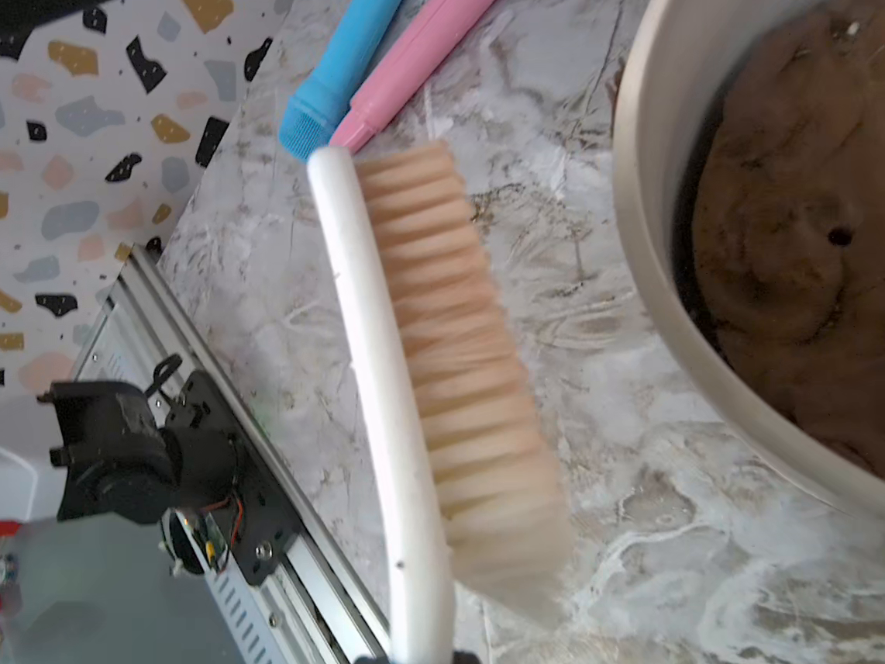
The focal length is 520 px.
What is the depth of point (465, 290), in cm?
10.8
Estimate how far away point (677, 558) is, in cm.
27.3
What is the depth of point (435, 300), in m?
0.107
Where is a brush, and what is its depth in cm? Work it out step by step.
Location: (473, 503)
Endpoints: (379, 499), (560, 479)
Size in pixels = sqrt((560 - 379)^2 + (499 - 479)^2) = 182 px
Real size: about 3.3 cm
Distance from the camera = focal length * real size / size in pixels = 520 * 3.3 / 182 = 9.4 cm
